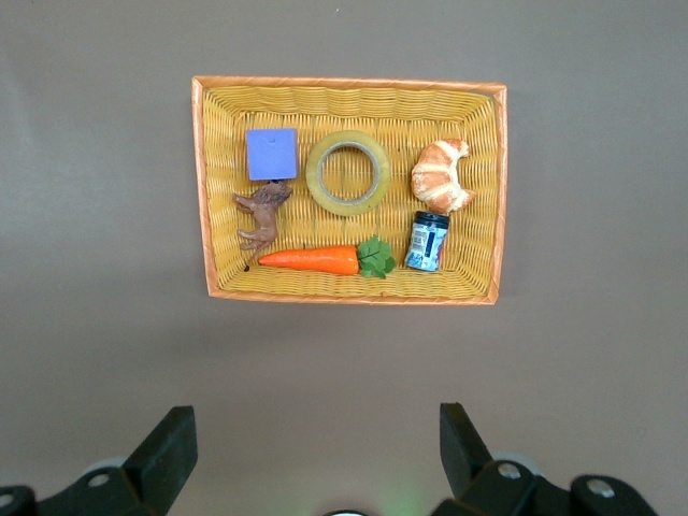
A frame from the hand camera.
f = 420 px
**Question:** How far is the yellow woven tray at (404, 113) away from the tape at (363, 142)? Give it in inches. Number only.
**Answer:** 3.0

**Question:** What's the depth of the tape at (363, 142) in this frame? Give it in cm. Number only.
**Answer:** 53.6

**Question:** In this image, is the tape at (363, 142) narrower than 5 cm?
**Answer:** no

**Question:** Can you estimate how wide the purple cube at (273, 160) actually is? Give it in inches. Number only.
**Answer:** 2.4

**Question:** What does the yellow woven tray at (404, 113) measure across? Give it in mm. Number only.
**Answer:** 390

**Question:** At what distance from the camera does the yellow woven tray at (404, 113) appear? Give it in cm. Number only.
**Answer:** 55.9

